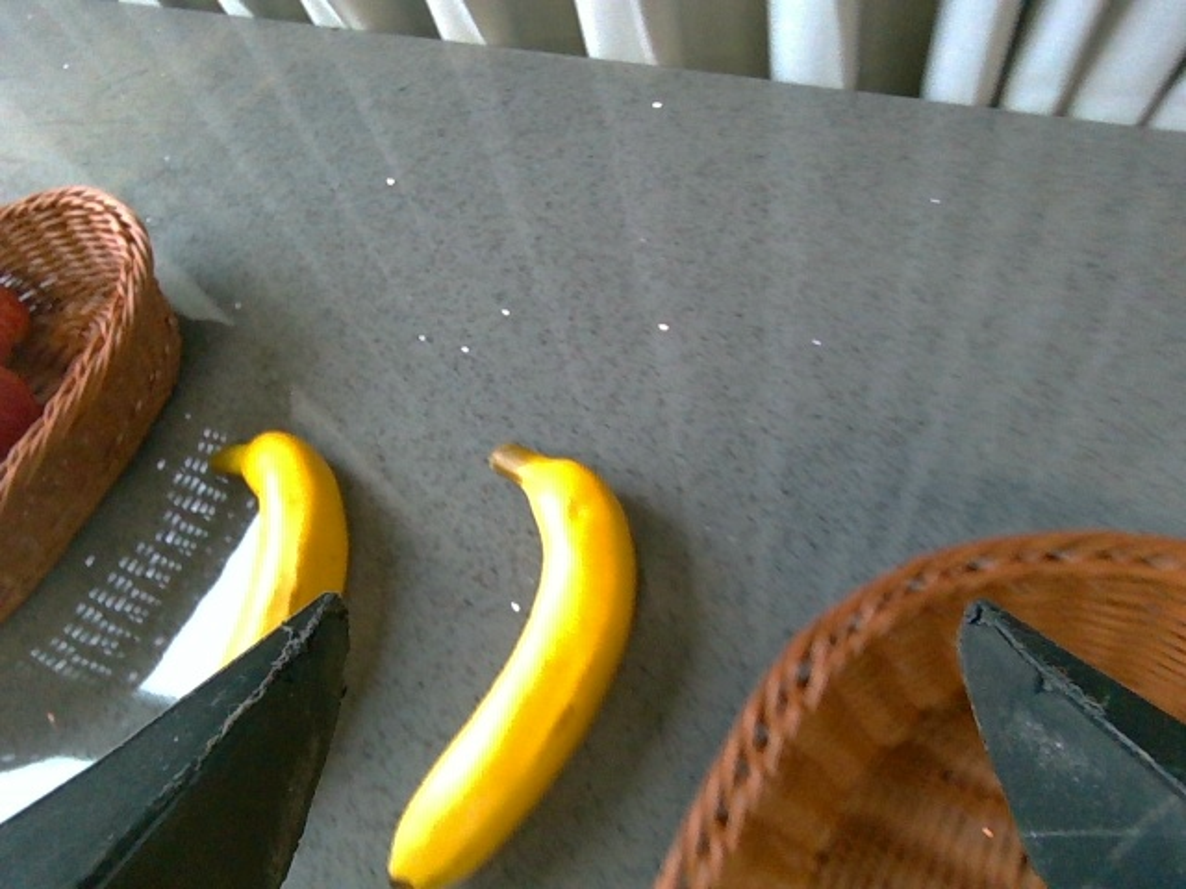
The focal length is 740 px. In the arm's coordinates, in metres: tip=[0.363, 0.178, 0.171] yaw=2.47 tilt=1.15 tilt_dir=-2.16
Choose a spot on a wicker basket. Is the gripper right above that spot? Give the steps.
Wicker basket: at (849, 778)
Going straight down, the gripper lands at: (711, 816)
Offset right in the image ≈ 0.048 m
Offset up in the image ≈ 0.017 m
Image right, in the arm's axes = (cos(yaw), sin(yaw)) = (cos(2.47), sin(2.47)) = (-0.783, 0.622)
Image up, in the arm's axes = (-sin(yaw), cos(yaw)) = (-0.622, -0.783)
Move = offset right · image right + offset up · image up = 0.048 · (-0.783, 0.622) + 0.017 · (-0.622, -0.783) = (-0.048, 0.017) m
New position = tip + move = (0.363, 0.178) + (-0.048, 0.017) = (0.315, 0.195) m
Distance to move = √((-0.048)² + 0.017²) = 0.051 m
Lined up (within 0.02 m)? 0.051 ≥ 0.02, so no
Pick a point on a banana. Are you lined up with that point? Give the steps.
Banana: at (532, 717)
Going straight down, the gripper lands at: (711, 816)
Offset right in the image ≈ -0.066 m
Offset up in the image ≈ 0.040 m
Image right, in the arm's axes = (cos(yaw), sin(yaw)) = (cos(2.47), sin(2.47)) = (-0.783, 0.622)
Image up, in the arm's axes = (-sin(yaw), cos(yaw)) = (-0.622, -0.783)
Move = offset right · image right + offset up · image up = -0.066 · (-0.783, 0.622) + 0.040 · (-0.622, -0.783) = (0.027, -0.072) m
New position = tip + move = (0.363, 0.178) + (0.027, -0.072) = (0.390, 0.106) m
Distance to move = √(0.027² + (-0.072)²) = 0.077 m
Lined up (within 0.02 m)? 0.077 ≥ 0.02, so no
